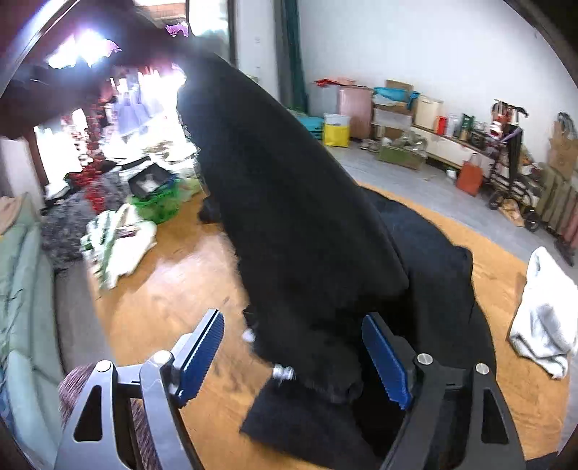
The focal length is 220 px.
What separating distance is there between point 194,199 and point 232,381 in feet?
1.47

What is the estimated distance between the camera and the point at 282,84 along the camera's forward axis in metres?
2.24

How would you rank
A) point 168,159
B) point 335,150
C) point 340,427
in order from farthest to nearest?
1. point 335,150
2. point 168,159
3. point 340,427

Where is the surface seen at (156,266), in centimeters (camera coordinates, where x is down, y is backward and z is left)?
(2.9, -35.2, 24.4)

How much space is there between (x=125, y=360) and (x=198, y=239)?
262 millimetres

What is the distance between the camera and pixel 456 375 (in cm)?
5.4

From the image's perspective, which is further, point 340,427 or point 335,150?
point 335,150

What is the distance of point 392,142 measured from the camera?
5.908ft

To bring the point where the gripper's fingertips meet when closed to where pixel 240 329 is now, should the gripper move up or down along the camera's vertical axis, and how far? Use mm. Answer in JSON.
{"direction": "down", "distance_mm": 67}

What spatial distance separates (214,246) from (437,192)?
1.76 metres

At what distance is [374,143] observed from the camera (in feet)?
6.74

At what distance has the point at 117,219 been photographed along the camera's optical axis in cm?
43.2

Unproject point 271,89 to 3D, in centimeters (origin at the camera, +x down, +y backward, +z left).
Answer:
(-198.4, -222.1, 22.8)

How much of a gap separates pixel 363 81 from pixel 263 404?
2880 mm

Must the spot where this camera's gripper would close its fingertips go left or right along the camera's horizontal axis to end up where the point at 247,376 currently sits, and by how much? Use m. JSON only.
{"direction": "left", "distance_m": 0.051}

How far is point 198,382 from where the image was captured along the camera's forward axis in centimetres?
6.9

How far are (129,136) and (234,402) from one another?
3154 mm

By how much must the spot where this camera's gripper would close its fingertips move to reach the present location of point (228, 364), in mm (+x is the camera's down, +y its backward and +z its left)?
(101, -109, 76)

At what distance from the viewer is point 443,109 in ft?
5.14

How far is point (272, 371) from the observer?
8.89 inches

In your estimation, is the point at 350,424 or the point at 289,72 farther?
the point at 289,72

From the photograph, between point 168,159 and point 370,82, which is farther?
point 370,82

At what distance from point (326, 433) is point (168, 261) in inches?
14.37

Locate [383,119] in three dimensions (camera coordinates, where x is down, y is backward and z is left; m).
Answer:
(-1.297, -1.794, -0.921)

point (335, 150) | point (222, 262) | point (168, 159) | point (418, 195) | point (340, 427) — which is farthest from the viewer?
point (335, 150)

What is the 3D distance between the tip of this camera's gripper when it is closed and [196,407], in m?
0.19

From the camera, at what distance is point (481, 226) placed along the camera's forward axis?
3.793 feet
